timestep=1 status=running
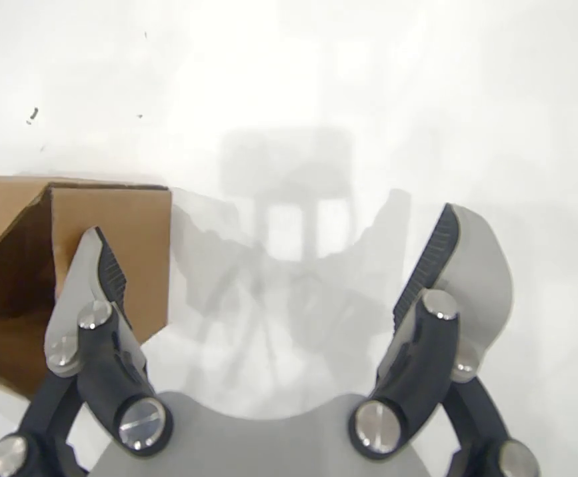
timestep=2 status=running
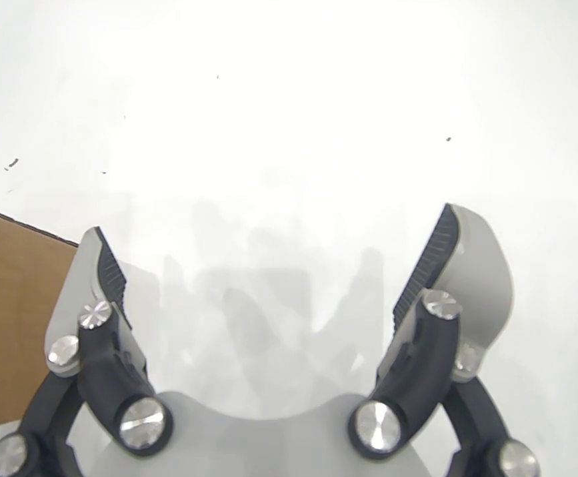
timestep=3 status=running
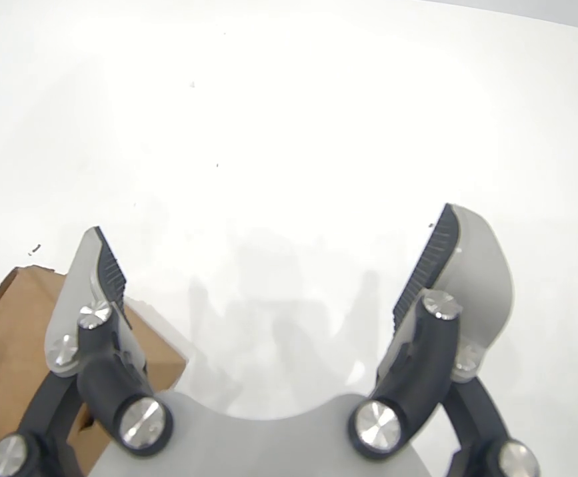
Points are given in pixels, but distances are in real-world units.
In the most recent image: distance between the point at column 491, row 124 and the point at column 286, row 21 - 23 centimeters
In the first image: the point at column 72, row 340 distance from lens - 8 centimeters
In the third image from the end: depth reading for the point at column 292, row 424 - 6 centimeters
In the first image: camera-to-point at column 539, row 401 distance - 16 centimeters
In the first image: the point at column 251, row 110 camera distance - 17 centimeters
